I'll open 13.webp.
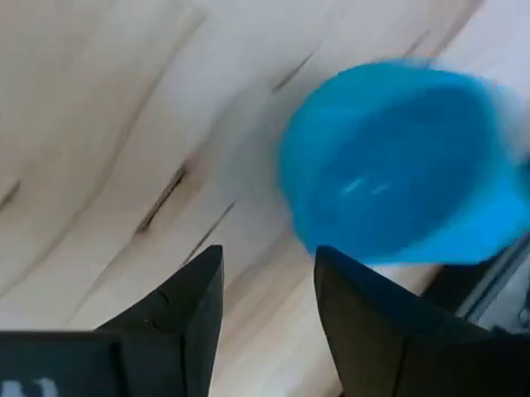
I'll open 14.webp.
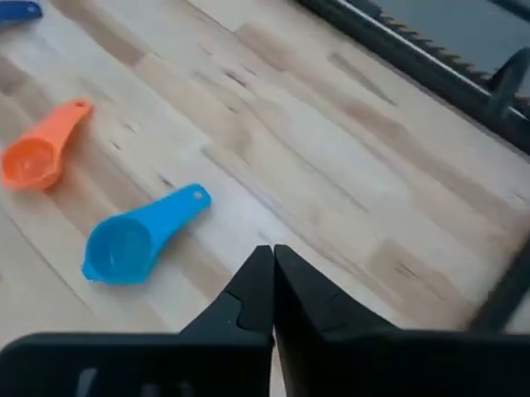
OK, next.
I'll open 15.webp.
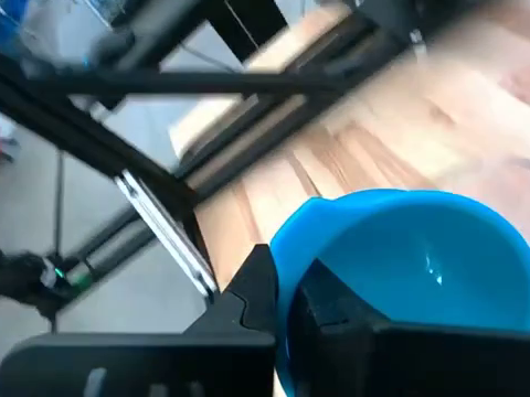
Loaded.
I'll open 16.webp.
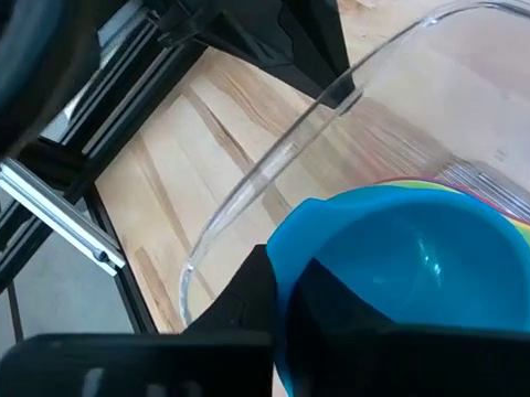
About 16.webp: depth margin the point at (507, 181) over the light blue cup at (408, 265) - 7.7 cm
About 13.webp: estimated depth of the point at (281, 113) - 12.8 cm
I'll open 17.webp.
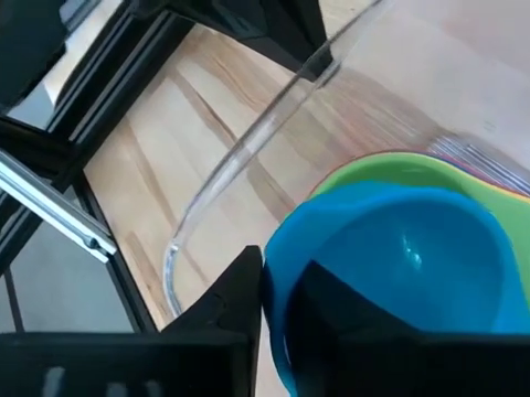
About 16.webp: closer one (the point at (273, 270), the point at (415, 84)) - The point at (273, 270)
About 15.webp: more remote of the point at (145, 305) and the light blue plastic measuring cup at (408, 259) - The point at (145, 305)
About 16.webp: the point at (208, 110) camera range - 31.2 cm
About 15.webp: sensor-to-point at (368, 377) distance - 4.5 cm
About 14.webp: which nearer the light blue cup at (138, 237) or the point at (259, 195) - The light blue cup at (138, 237)
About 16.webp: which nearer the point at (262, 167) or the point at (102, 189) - The point at (262, 167)
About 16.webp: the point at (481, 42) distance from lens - 21.6 cm
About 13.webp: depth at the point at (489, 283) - 19.3 cm
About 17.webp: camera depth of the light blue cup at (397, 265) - 10.7 cm
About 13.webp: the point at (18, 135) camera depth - 8.9 cm
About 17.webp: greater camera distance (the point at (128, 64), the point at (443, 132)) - The point at (128, 64)
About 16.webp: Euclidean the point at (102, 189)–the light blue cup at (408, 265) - 32.4 cm
